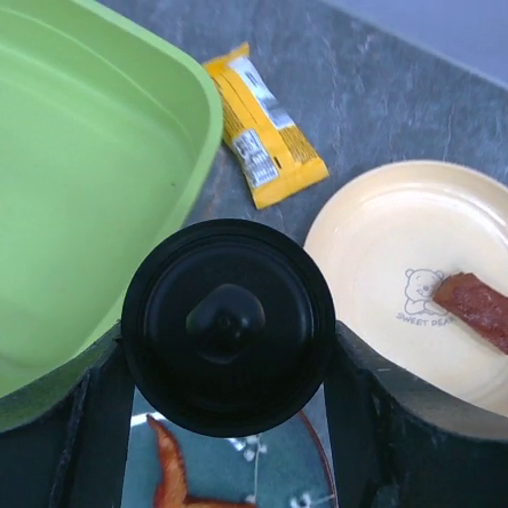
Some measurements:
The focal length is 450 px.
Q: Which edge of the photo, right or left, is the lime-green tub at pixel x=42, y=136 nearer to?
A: Left.
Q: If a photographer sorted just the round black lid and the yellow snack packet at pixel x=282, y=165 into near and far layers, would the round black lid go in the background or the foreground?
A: The foreground.
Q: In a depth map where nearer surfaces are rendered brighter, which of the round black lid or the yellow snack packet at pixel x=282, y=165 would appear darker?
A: The yellow snack packet.
